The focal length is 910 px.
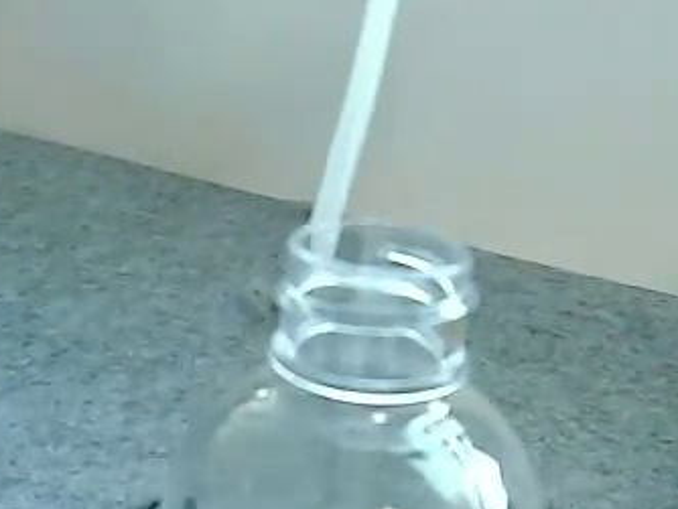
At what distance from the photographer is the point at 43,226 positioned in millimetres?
483

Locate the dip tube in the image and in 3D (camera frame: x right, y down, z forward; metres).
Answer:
(374, 37), at (0.017, -0.107, 0.470)

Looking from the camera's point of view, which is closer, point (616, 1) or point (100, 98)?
point (616, 1)

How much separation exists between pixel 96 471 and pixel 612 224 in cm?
27.6

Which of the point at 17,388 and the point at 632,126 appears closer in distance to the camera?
the point at 17,388

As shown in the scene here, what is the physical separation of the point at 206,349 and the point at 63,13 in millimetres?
265

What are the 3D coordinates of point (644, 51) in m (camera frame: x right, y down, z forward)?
(0.133, -0.088, 0.422)

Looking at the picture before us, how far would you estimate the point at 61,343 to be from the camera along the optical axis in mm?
384

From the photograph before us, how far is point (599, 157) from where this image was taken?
44.7 centimetres

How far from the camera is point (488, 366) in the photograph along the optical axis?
1.282ft

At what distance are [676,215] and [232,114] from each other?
0.24 m

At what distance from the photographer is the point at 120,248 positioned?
46.6 centimetres

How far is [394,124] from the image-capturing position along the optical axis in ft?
1.59

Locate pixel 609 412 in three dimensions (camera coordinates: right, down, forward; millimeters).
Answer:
(107, 63, 366)

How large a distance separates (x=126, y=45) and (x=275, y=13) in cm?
10.2

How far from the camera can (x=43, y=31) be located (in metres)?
0.56

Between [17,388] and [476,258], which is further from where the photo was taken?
[476,258]

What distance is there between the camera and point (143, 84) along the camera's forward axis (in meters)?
0.54
